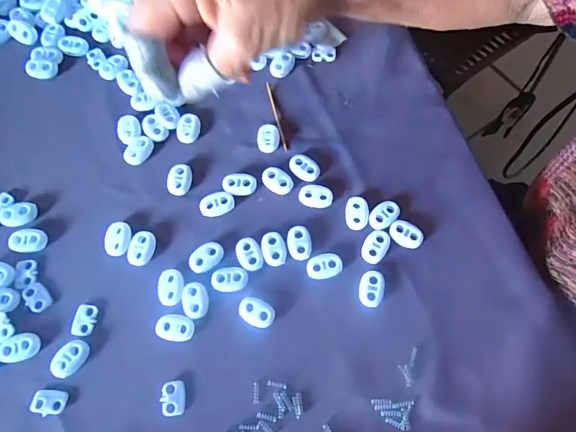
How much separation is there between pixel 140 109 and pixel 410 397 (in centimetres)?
26.7

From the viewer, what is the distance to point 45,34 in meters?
0.34

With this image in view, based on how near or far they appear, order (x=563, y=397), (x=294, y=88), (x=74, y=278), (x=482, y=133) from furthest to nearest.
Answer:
(x=482, y=133)
(x=294, y=88)
(x=74, y=278)
(x=563, y=397)

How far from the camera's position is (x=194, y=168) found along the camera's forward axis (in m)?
0.29

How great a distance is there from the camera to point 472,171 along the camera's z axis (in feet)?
0.92

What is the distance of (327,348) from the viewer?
250mm

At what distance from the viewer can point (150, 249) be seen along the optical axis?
0.908 feet

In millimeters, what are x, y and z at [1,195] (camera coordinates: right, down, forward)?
(-192, -14, 298)

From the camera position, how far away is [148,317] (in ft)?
0.86

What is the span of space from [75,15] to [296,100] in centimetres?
18.8

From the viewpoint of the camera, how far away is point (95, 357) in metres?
0.26

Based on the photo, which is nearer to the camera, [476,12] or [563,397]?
[563,397]

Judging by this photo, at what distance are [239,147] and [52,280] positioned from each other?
148 millimetres

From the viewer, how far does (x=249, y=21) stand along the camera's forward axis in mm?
219

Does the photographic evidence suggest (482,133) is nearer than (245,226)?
No

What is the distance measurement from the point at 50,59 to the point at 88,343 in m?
0.21

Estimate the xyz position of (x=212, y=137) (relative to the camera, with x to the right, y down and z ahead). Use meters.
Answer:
(-0.053, -0.057, 0.304)

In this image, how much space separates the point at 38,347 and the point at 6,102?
0.19m

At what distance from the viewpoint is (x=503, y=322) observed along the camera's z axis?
0.24 meters

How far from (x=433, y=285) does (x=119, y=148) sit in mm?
236

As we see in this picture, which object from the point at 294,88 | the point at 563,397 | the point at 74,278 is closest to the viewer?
the point at 563,397

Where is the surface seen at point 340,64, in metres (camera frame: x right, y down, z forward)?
(0.042, -0.118, 0.320)
